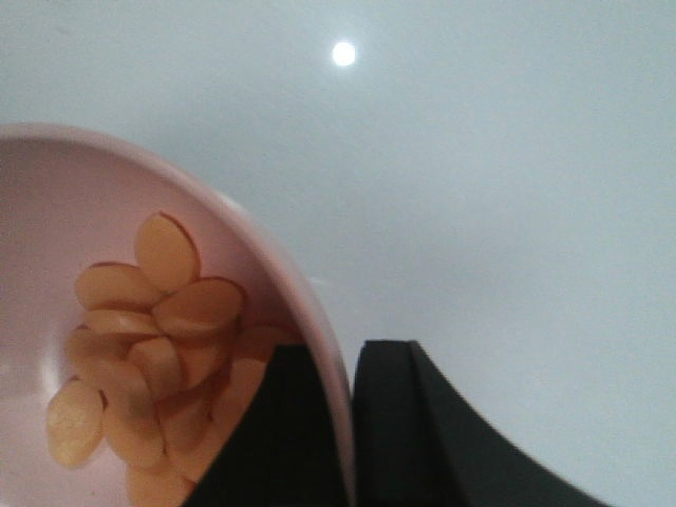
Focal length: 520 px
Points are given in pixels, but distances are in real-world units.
line length point 225,182 to point 247,367:
13 cm
real distance point 180,467 to point 217,83:
19 cm
point 247,367 depth estimate:
15 cm
point 180,467 camera depth:
15 cm
distance from point 519,111 to point 53,398:
22 cm
depth at point 225,182:
26 cm
point 90,437 vs point 217,83 nearer camera:
Point 90,437
